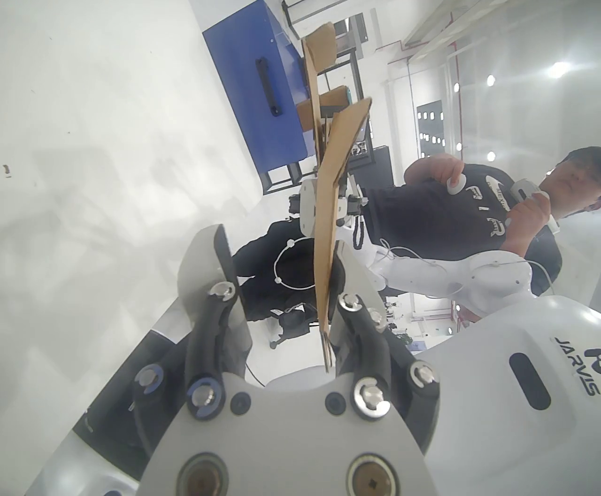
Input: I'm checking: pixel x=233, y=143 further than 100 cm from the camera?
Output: No.
